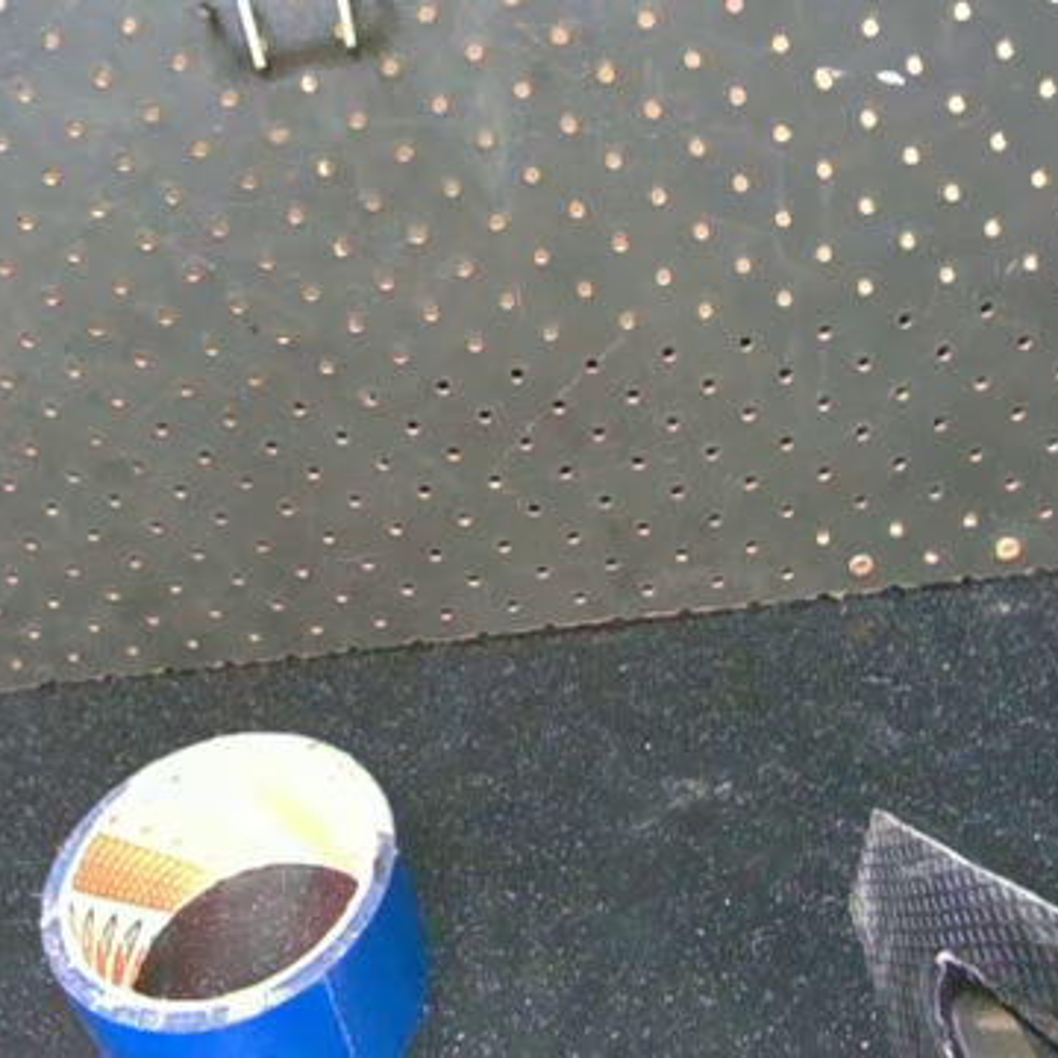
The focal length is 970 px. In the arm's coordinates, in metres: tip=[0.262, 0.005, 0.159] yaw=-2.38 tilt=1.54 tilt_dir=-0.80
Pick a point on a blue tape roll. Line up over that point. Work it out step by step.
Blue tape roll: at (342, 1003)
Where the gripper would land: below the picture
Offset right in the picture ≈ -0.037 m
Offset up in the picture ≈ 0.061 m
Picture right, in the arm's axes = (cos(yaw), sin(yaw)) = (cos(-2.38), sin(-2.38)) = (-0.724, -0.690)
Picture up, in the arm's axes = (-sin(yaw), cos(yaw)) = (0.690, -0.724)
Move = offset right · picture right + offset up · picture up = -0.037 · (-0.724, -0.690) + 0.061 · (0.690, -0.724) = (0.069, -0.019) m
New position = tip + move = (0.262, 0.005) + (0.069, -0.019) = (0.331, -0.014) m
Length of the move = √(0.069² + (-0.019)²) = 0.072 m
Lined up to begin with (within 0.02 m)? 0.072 ≥ 0.02, so no
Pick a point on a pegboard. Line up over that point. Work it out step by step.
Pegboard: at (565, 312)
Where the gripper would land: below the picture
Offset right in the picture ≈ 0.042 m
Offset up in the picture ≈ 0.241 m
Picture right, in the arm's axes = (cos(yaw), sin(yaw)) = (cos(-2.38), sin(-2.38)) = (-0.724, -0.690)
Picture up, in the arm's axes = (-sin(yaw), cos(yaw)) = (0.690, -0.724)
Move = offset right · picture right + offset up · picture up = 0.042 · (-0.724, -0.690) + 0.241 · (0.690, -0.724) = (0.136, -0.203) m
New position = tip + move = (0.262, 0.005) + (0.136, -0.203) = (0.398, -0.198) m
Length of the move = √(0.136² + (-0.203)²) = 0.244 m
Lined up to begin with (within 0.02 m)? 0.244 ≥ 0.02, so no
